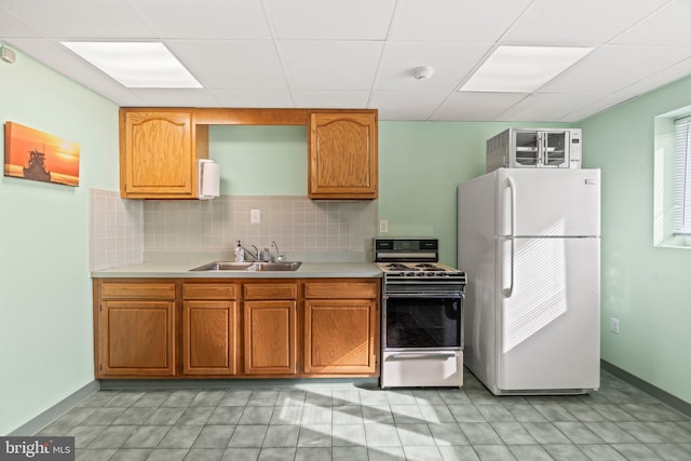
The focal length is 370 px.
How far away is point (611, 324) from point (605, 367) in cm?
40

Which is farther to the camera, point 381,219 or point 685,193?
point 381,219

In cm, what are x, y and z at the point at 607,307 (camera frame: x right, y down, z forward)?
(223, 65, 315)

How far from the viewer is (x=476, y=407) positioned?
99.8 inches

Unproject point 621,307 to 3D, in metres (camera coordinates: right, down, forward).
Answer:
(2.24, 0.62, 3.00)

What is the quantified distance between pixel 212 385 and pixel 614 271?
3366 mm

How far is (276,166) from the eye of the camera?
3430 mm

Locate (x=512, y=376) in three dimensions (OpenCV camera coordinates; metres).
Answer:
(1.19, 1.04, 2.63)

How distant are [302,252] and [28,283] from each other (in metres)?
1.94

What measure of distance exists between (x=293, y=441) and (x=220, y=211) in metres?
2.07

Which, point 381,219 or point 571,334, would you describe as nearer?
point 571,334

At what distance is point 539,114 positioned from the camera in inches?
129

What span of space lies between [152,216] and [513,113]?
3.38 meters

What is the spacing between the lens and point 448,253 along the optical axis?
352cm

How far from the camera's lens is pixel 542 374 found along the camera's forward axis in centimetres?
264

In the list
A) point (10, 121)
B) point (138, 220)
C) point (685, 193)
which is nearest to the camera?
point (10, 121)

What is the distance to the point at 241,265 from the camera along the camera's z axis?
3250mm

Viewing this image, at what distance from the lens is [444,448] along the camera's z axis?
205 centimetres

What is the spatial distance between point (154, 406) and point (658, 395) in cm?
354

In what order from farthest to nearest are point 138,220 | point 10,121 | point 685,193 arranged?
point 138,220 → point 685,193 → point 10,121

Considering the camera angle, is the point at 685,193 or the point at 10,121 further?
the point at 685,193

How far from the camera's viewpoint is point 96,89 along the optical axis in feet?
8.68

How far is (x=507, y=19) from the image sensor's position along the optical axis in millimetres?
1771
